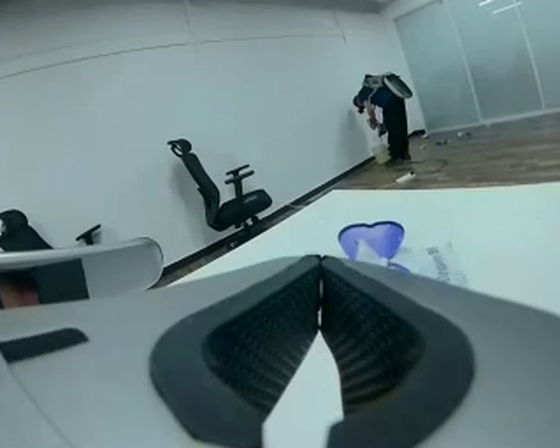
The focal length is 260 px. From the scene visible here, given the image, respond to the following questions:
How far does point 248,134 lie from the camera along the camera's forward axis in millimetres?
2744

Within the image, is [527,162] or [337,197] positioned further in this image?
[527,162]

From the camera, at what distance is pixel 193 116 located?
2.445 m

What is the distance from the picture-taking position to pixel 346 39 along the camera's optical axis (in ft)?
10.712

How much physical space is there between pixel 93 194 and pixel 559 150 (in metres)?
4.208

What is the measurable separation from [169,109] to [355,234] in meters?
2.475

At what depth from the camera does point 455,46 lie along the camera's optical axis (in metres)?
2.981

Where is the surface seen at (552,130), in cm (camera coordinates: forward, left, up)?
(198.4, -311.1, 80.4)

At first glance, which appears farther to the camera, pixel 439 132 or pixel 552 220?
pixel 439 132

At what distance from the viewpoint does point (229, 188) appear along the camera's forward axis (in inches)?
107.36

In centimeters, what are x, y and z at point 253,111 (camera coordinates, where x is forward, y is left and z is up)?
(273.4, 31.7, 120.6)

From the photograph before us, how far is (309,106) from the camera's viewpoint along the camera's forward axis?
3.084 metres

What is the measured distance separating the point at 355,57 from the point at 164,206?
133.45 inches

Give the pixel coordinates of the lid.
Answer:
(373, 241)

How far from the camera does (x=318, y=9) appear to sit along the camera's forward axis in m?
2.954

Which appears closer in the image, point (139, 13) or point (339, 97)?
point (139, 13)

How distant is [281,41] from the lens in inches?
108.64

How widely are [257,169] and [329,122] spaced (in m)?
1.228
